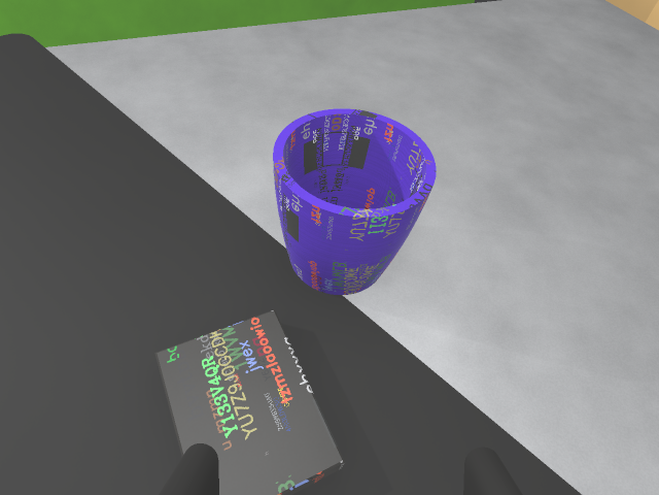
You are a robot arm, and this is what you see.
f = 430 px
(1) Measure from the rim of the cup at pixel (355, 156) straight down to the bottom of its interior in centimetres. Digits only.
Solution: 6
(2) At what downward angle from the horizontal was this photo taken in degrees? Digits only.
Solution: 51
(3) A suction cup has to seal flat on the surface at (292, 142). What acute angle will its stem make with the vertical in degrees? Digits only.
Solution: 88
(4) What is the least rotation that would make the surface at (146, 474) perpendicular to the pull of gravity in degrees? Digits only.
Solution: 0
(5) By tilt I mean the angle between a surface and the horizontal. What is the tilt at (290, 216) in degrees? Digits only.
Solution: 86
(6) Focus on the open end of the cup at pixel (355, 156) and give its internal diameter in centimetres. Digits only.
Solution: 6
